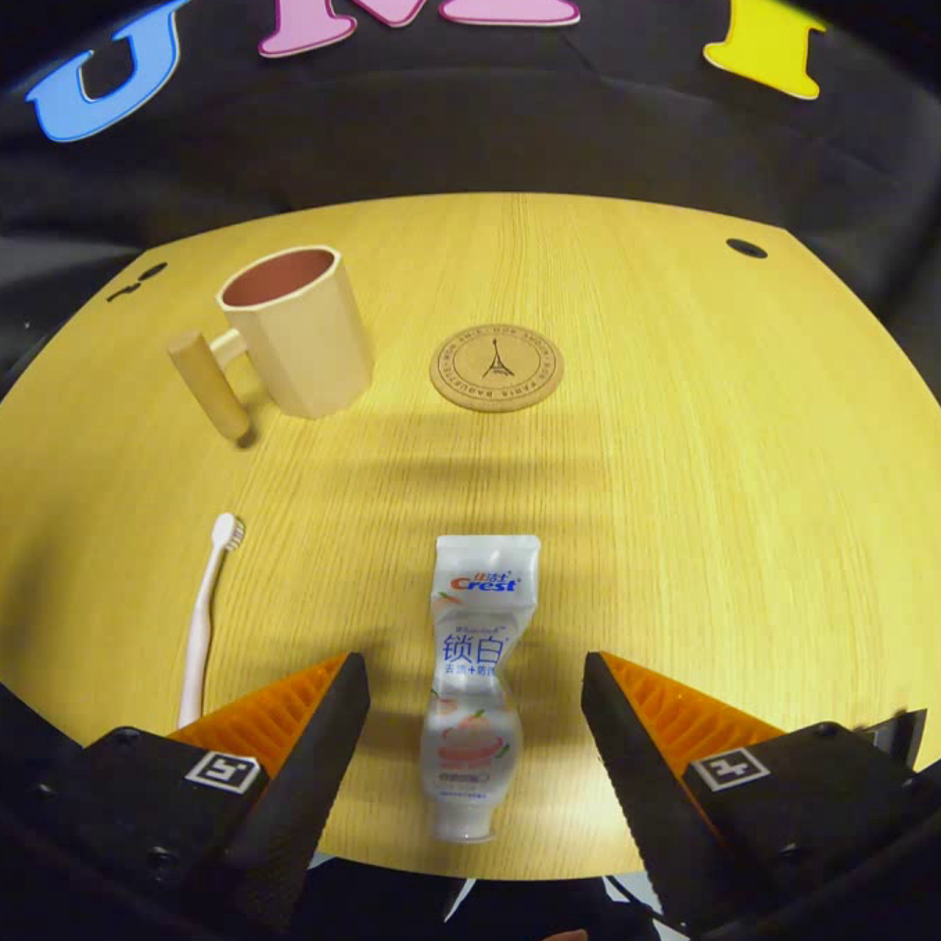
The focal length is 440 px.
Prompt: Verify: width of the coaster > 14 centimetres? (Y/N)
Response: N

Prompt: Which object has the greater depth, the tan cup or the coaster?
Response: the coaster

Prompt: What depth would a depth sensor at the camera report for the white toothpaste tube (centimeters)?
Response: approx. 18.9 centimetres

